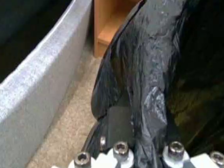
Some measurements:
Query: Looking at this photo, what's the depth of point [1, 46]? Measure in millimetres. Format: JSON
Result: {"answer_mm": 362}
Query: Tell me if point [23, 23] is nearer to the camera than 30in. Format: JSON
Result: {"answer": true}
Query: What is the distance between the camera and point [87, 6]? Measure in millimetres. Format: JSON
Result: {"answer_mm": 633}
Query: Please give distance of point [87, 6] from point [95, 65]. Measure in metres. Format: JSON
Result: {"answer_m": 0.167}
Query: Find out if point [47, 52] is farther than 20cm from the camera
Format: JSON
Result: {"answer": true}
